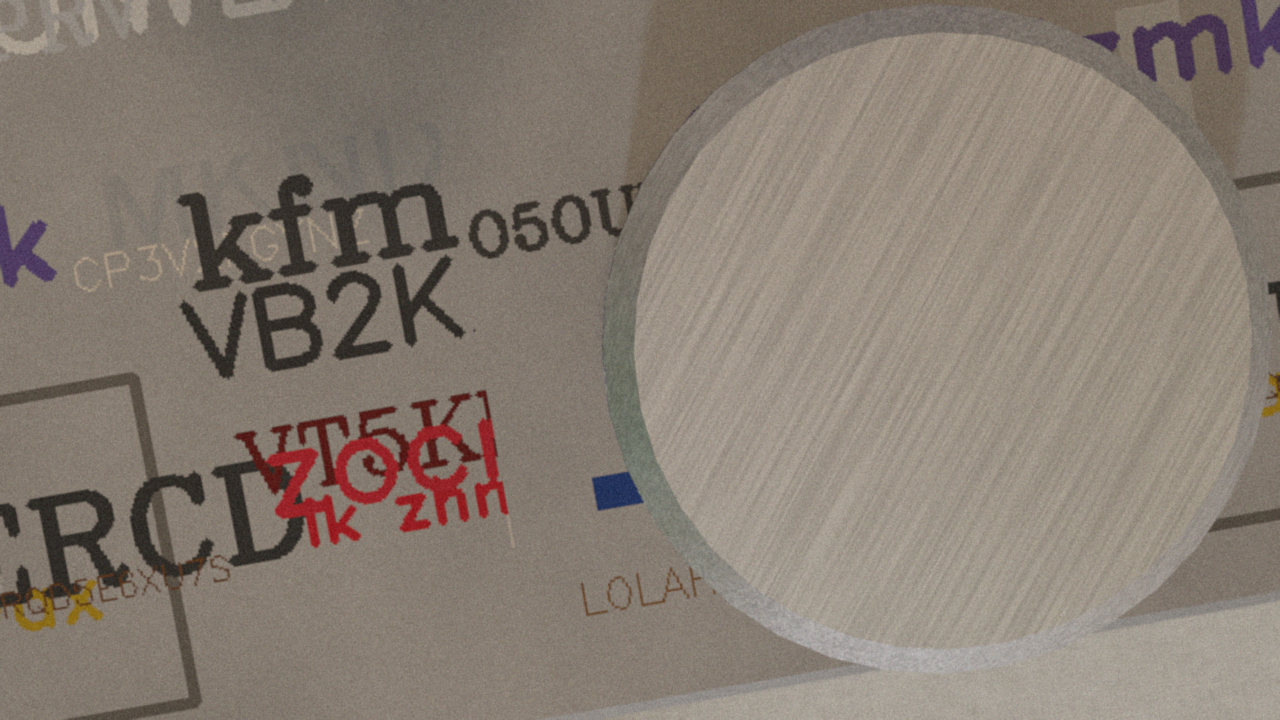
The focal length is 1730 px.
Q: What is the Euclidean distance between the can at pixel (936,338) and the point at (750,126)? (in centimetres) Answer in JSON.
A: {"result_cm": 3.5}
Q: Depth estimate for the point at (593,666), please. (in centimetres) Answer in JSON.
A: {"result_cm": 25.3}
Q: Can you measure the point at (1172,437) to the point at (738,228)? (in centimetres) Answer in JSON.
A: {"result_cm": 6.0}
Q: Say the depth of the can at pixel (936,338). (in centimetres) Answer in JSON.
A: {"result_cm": 21.5}
